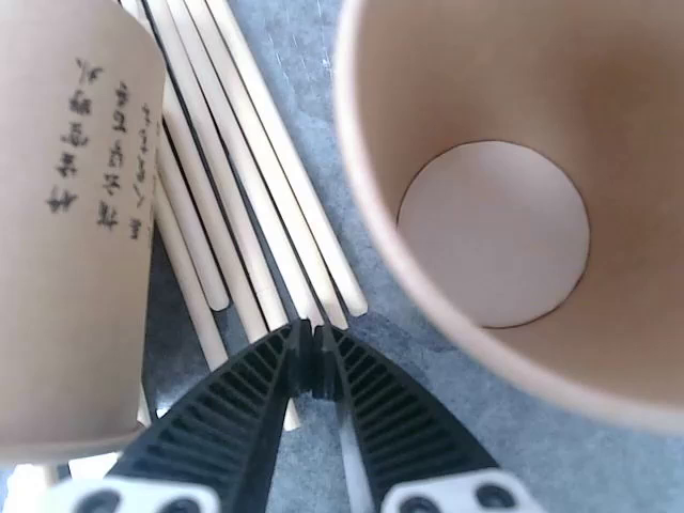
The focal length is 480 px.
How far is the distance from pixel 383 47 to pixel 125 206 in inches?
2.53

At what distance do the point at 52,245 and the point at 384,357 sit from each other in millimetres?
68

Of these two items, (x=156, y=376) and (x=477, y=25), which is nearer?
(x=477, y=25)

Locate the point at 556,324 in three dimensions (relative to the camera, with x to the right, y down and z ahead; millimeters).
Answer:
(50, 16, 118)

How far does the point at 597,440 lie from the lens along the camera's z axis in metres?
0.13

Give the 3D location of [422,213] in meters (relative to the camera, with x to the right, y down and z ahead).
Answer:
(0.020, -0.013, 0.141)

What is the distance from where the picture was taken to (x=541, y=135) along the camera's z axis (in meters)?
0.13

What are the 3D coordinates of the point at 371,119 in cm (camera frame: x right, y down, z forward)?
(0.2, -1.9, 6.5)

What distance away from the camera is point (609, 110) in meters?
0.11

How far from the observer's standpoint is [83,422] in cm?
8.7

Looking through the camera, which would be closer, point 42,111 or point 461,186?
point 42,111

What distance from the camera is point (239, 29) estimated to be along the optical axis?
0.475ft

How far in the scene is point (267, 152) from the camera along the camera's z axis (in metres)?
0.14

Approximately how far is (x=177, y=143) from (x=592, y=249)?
0.395 ft

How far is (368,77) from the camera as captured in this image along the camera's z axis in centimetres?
6.2

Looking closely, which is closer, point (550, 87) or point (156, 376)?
point (550, 87)

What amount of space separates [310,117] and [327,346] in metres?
0.07

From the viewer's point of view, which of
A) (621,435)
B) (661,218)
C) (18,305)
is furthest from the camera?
(621,435)

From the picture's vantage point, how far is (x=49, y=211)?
0.09 m

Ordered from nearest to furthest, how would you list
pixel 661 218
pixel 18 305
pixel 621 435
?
1. pixel 18 305
2. pixel 661 218
3. pixel 621 435

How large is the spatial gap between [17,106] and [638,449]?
16.7cm

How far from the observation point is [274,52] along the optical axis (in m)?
0.15

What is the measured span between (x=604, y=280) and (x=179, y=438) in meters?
0.10
